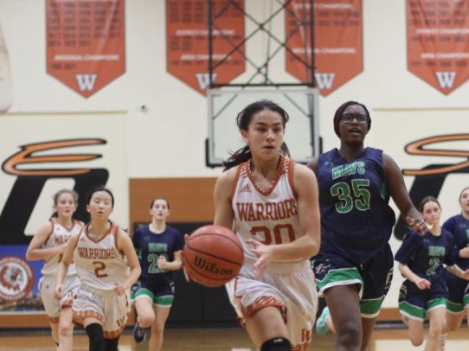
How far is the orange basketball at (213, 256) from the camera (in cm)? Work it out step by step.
Endpoints: (212, 224), (212, 287)
True size: about 27.8 cm
Size in pixels = 287 - 224 = 63 px
Focal length: about 950 px
Distance from the camera = focal length * true size / size in pixels = 950 * 27.8 / 63 = 419.2 cm
